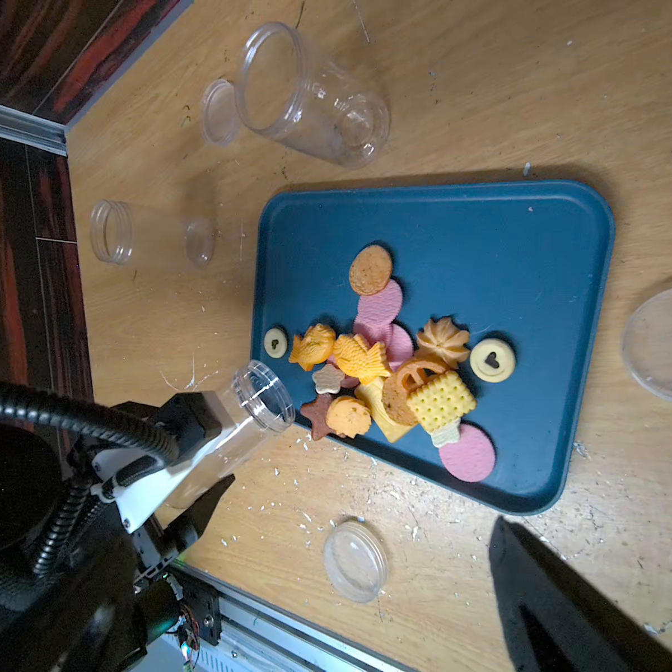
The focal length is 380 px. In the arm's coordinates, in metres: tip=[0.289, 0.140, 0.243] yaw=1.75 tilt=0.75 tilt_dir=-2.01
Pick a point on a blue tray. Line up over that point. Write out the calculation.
Blue tray: at (502, 253)
Going straight down, the gripper lands at: (502, 392)
Gap right in the picture ≈ -0.003 m
Gap up in the picture ≈ 0.096 m
Picture right, in the arm's axes = (cos(yaw), sin(yaw)) = (cos(1.75), sin(1.75)) = (-0.178, 0.984)
Picture up, in the arm's axes = (-sin(yaw), cos(yaw)) = (-0.984, -0.178)
Move = gap right × picture right + gap up × picture up = -0.003 × (-0.178, 0.984) + 0.096 × (-0.984, -0.178) = (-0.094, -0.020) m
Goal = tip + move = (0.289, 0.140) + (-0.094, -0.020) = (0.195, 0.120) m
Distance to move = √((-0.094)² + (-0.020)²) = 0.096 m
Lined up to begin with (within 0.02 m)? 0.096 ≥ 0.02, so no
